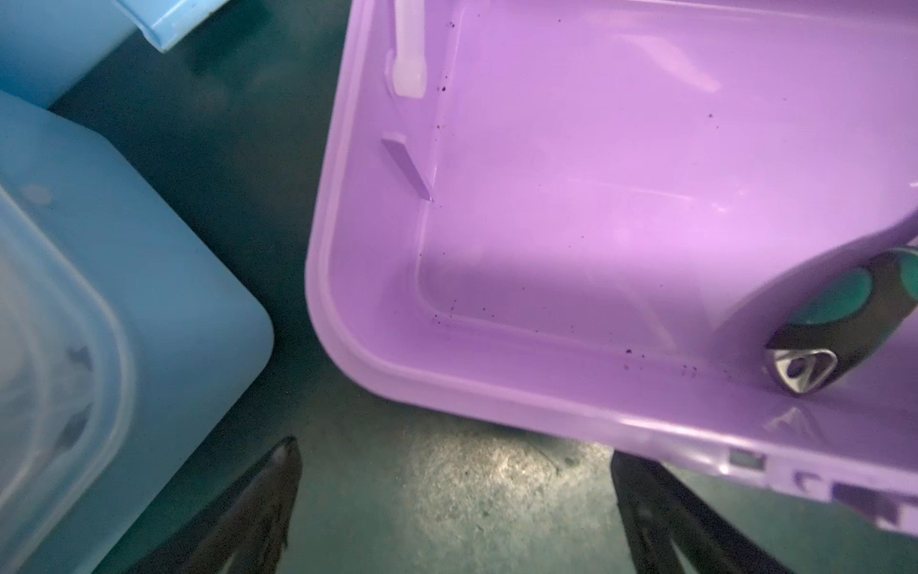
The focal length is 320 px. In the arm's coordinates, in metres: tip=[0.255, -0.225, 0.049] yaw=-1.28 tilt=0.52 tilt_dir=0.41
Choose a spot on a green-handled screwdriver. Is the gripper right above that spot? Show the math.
Green-handled screwdriver: at (836, 329)
Going straight down, the gripper lands at: (462, 411)
Error right in the image ≈ 0.132 m
Error up in the image ≈ 0.034 m
Image right, in the arm's axes = (cos(yaw), sin(yaw)) = (cos(-1.28), sin(-1.28)) = (0.287, -0.958)
Image up, in the arm's axes = (-sin(yaw), cos(yaw)) = (0.958, 0.287)
Move = error right × image right + error up × image up = 0.132 × (0.287, -0.958) + 0.034 × (0.958, 0.287) = (0.070, -0.117) m
Goal = tip + move = (0.255, -0.225) + (0.070, -0.117) = (0.325, -0.342) m
Distance to move = √(0.070² + (-0.117)²) = 0.136 m
Lined up (within 0.02 m)? 0.136 ≥ 0.02, so no
